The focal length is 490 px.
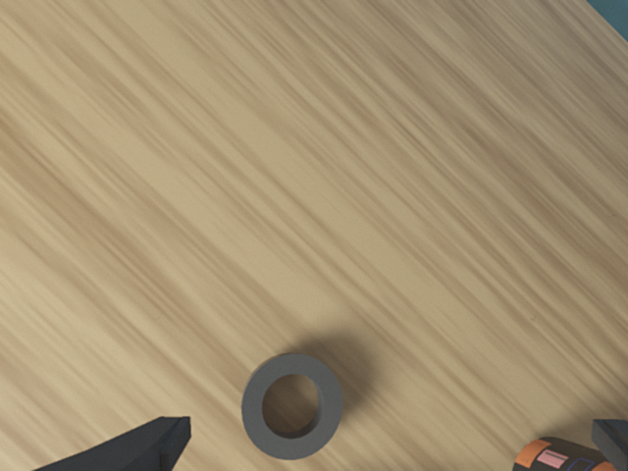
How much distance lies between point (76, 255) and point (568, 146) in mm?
321

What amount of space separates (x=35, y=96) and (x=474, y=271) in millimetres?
275

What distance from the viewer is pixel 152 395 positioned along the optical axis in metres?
0.26

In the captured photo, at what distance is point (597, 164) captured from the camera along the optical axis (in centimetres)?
33.5

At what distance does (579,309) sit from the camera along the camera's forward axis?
12.20 inches

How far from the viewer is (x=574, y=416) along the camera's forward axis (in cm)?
29.5

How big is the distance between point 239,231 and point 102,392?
10.9 centimetres

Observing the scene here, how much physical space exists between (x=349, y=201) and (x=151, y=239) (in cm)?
11.6

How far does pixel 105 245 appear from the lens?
0.28 metres

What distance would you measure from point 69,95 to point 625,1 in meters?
0.52

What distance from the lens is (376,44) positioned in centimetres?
32.6

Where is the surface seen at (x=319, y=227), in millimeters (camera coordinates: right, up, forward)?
(4, 5, 295)

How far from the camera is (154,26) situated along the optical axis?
0.30 metres

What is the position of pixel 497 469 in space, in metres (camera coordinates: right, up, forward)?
(0.108, -0.138, 0.281)

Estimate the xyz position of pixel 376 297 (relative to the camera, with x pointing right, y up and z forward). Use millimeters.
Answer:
(38, -37, 291)

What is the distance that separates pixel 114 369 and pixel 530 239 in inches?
10.24

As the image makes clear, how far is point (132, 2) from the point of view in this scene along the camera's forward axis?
30.6 centimetres

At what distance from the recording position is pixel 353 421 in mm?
275
